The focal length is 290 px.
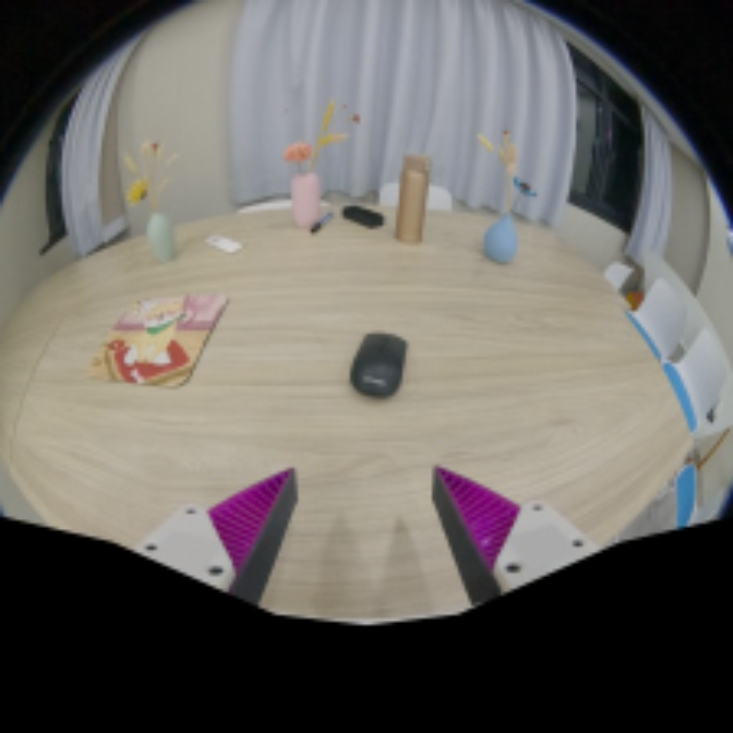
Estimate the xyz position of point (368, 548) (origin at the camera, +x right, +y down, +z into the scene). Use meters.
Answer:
(0.001, 0.164, 0.220)

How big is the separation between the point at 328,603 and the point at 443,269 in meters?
0.586

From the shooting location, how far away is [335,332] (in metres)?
0.405

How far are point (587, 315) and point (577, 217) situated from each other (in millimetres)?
1479

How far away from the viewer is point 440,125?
0.872 m

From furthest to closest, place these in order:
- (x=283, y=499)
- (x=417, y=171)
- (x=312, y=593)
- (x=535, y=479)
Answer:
(x=417, y=171)
(x=535, y=479)
(x=312, y=593)
(x=283, y=499)

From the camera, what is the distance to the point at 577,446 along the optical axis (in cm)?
29.5

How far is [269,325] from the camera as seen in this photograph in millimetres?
407

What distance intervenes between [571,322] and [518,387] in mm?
285

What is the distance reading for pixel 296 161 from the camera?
1.698ft

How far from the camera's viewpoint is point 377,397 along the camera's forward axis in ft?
1.095

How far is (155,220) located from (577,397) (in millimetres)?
913

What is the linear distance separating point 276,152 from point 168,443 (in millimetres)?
1203

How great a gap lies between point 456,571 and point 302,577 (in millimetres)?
140

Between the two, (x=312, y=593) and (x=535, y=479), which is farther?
(x=535, y=479)

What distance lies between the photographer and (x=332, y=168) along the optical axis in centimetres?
103.1

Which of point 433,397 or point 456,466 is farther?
point 433,397

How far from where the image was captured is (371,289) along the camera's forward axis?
0.485 m

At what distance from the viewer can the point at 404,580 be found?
19.8 centimetres

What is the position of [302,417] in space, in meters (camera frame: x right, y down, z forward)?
(-0.071, 0.057, 0.309)

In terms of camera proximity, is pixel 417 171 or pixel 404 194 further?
pixel 404 194

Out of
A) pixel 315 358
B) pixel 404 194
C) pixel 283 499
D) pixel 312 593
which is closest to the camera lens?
pixel 283 499

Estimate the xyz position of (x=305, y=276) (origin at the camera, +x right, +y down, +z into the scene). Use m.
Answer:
(-0.112, -0.164, 0.503)
